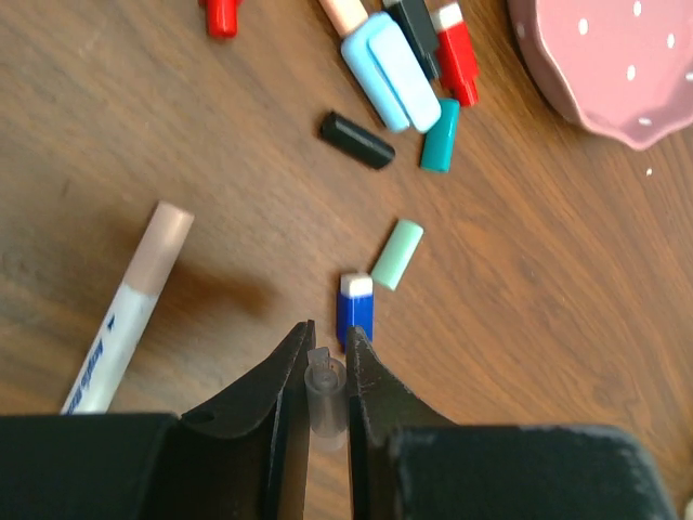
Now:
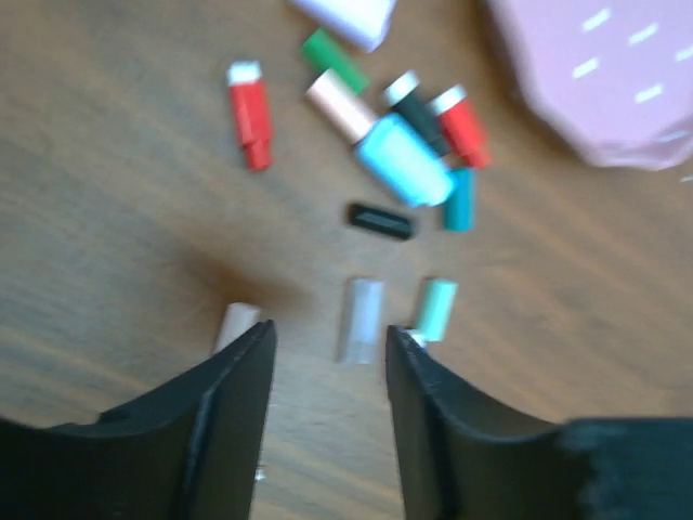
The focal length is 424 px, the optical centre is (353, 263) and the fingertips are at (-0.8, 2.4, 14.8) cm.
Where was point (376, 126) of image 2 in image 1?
[367, 22]
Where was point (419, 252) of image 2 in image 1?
[390, 187]
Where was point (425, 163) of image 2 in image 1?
[412, 81]
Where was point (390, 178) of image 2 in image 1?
[373, 89]
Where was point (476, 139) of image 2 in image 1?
[467, 70]
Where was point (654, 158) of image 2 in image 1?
[631, 138]
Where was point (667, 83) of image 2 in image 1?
[653, 66]
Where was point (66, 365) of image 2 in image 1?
out of view
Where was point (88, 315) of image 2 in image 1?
out of view
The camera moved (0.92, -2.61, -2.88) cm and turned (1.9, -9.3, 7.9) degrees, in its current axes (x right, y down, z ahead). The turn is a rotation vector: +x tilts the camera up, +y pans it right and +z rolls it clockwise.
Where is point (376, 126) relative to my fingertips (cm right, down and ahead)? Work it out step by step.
In image 1: (367, 22)
Lens distortion: small
Corrected for the turn = (367, 22) rotated by (-1.9, 9.3, -7.9) degrees = (403, 33)
Disparity in y = 33 - 126 = -93 px
Pixels from centre = 33 - 263 = -230 px
Depth = (focal length * move down - pixels from centre * move ahead) / disparity = (424 * (-2.61) - (-230) * (-2.88)) / (-93) = (-1106.64 - 662.4) / (-93) = -1769.04 / (-93) = 19.0 cm
Right of the camera = (x - centre x) * depth / focal length = (376 - 353) * 19.0 / 424 = 1.0 cm
Down from the camera = (y - centre y) * depth / focal length = (126 - 263) * 19.0 / 424 = -6.1 cm
From the fingertips = (right, down, depth) - fingertips = (1.0, -6.1, 19.0) - (-0.8, 2.4, 14.8) = (1.8, -8.5, 4.2) cm
Would closing now pinch that exact spot? no
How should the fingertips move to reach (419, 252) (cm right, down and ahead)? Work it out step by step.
In image 1: (390, 187)
Lens distortion: small
Corrected for the turn = (390, 187) rotated by (-1.9, 9.3, -7.9) degrees = (450, 190)
Disparity in y = 190 - 252 = -62 px
Pixels from centre = 190 - 263 = -73 px
Depth = (focal length * move down - pixels from centre * move ahead) / disparity = (424 * (-2.61) - (-73) * (-2.88)) / (-62) = (-1106.64 - 210.24) / (-62) = -1316.88 / (-62) = 21.2 cm
Right of the camera = (x - centre x) * depth / focal length = (419 - 353) * 21.2 / 424 = 3.3 cm
Down from the camera = (y - centre y) * depth / focal length = (252 - 263) * 21.2 / 424 = -0.5 cm
From the fingertips = (right, down, depth) - fingertips = (3.3, -0.5, 21.2) - (-0.8, 2.4, 14.8) = (4.1, -2.9, 6.4) cm
Would closing now pinch that exact spot? no
